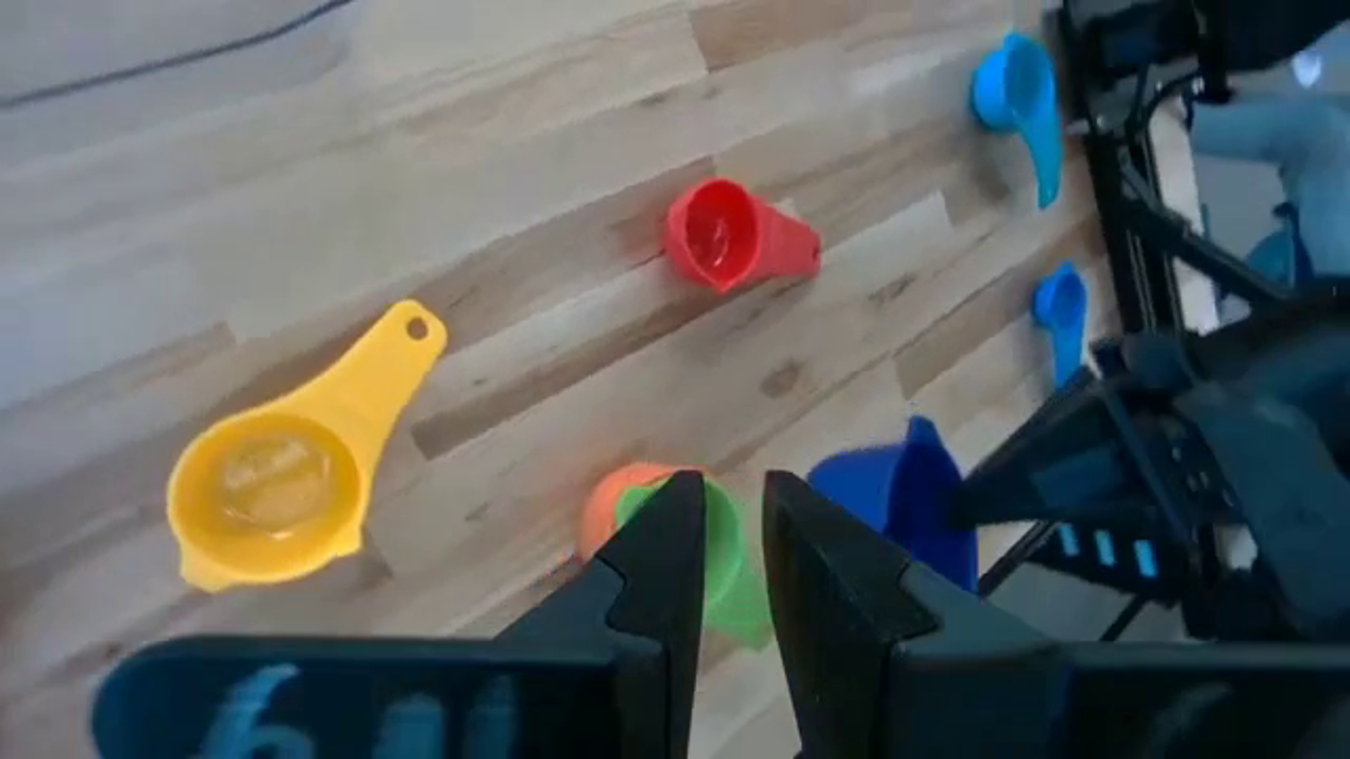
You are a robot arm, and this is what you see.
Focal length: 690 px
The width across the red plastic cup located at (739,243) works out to 6.1 cm.
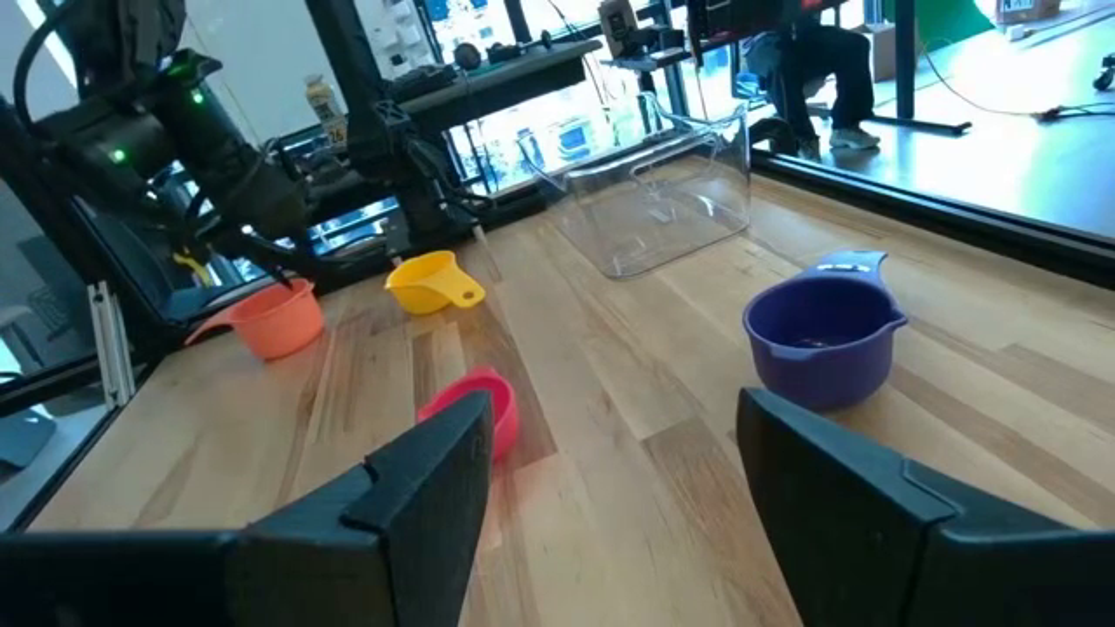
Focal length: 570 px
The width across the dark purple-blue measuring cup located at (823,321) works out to 7.4 cm.
